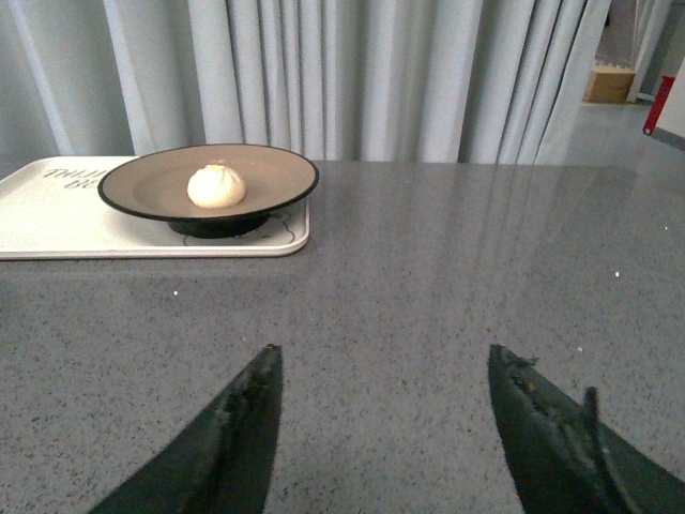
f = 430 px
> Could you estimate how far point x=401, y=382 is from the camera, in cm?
28.6 cm.
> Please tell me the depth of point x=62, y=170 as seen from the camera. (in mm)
603 mm.
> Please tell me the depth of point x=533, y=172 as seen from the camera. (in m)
0.662 m.
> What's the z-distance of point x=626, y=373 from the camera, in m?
0.299 m.
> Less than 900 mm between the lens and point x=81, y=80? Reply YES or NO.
YES.
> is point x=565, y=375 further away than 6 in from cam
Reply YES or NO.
YES.
